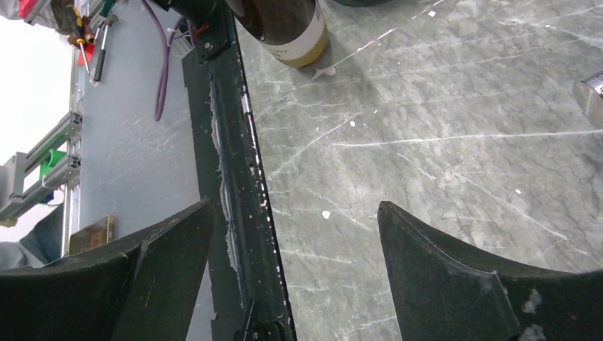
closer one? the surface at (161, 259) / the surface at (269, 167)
The surface at (161, 259).
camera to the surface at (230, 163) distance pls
Approx. 44.1 centimeters.
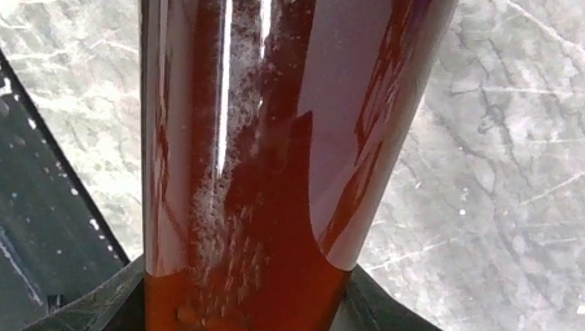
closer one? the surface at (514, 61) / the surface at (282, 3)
The surface at (282, 3).
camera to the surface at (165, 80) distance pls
Approx. 9.2 centimeters.
